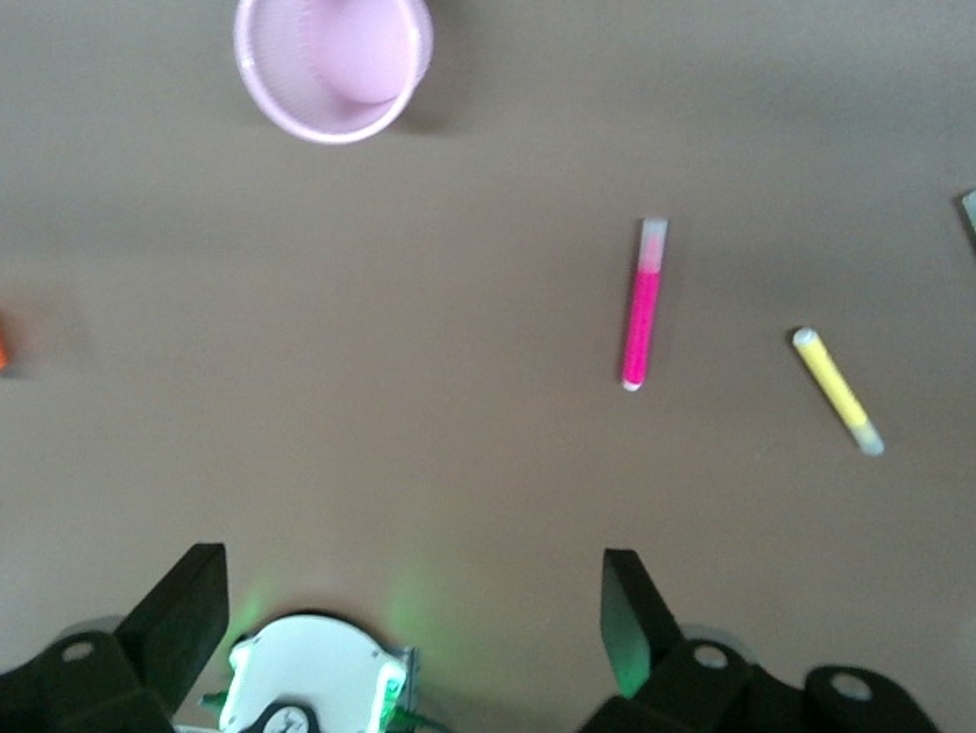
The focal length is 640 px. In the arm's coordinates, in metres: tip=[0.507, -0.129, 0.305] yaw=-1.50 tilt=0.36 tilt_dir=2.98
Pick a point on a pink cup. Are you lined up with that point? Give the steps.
Pink cup: pixel (331, 27)
Going straight down, the gripper lands at: (477, 243)
Gap right in the picture ≈ -0.088 m
Gap up in the picture ≈ 0.140 m
Picture right, in the arm's axes = (cos(yaw), sin(yaw)) = (cos(-1.50), sin(-1.50)) = (0.071, -0.997)
Picture up, in the arm's axes = (-sin(yaw), cos(yaw)) = (0.997, 0.071)
Move = gap right × picture right + gap up × picture up = -0.088 × (0.071, -0.997) + 0.140 × (0.997, 0.071) = (0.133, 0.098) m
New position = tip + move = (0.507, -0.129) + (0.133, 0.098) = (0.640, -0.031) m
Length of the move = √(0.133² + 0.098²) = 0.165 m
Lined up (within 0.02 m)? 0.165 ≥ 0.02, so no
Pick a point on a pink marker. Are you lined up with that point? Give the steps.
Pink marker: pixel (653, 239)
Going straight down, the gripper lands at: (477, 243)
Gap right in the picture ≈ 0.120 m
Gap up in the picture ≈ 0.007 m
Picture right, in the arm's axes = (cos(yaw), sin(yaw)) = (cos(-1.50), sin(-1.50)) = (0.071, -0.997)
Picture up, in the arm's axes = (-sin(yaw), cos(yaw)) = (0.997, 0.071)
Move = gap right × picture right + gap up × picture up = 0.120 × (0.071, -0.997) + 0.007 × (0.997, 0.071) = (0.015, -0.119) m
New position = tip + move = (0.507, -0.129) + (0.015, -0.119) = (0.522, -0.248) m
Length of the move = √(0.015² + (-0.119)²) = 0.120 m
Lined up (within 0.02 m)? 0.120 ≥ 0.02, so no
